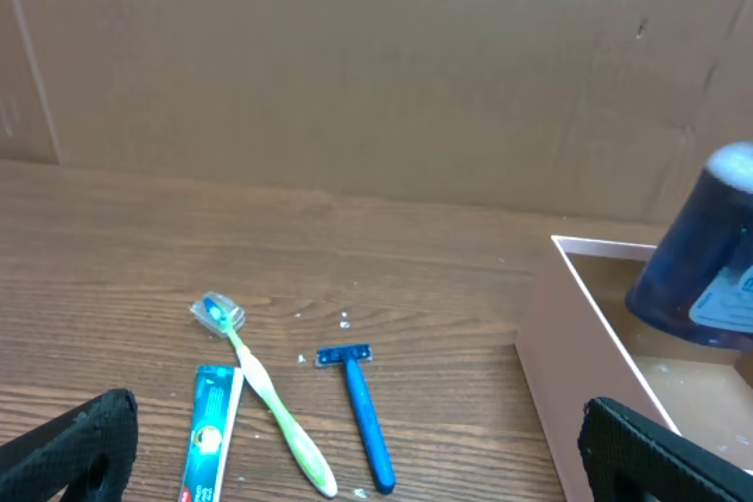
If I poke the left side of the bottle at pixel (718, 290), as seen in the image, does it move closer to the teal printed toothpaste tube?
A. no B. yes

A. no

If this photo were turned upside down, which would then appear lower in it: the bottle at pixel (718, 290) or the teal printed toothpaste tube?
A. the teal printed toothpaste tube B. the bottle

B. the bottle

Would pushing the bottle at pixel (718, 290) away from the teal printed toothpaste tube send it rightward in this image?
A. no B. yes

B. yes

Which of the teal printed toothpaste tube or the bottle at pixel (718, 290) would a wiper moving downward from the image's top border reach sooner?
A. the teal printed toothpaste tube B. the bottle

B. the bottle

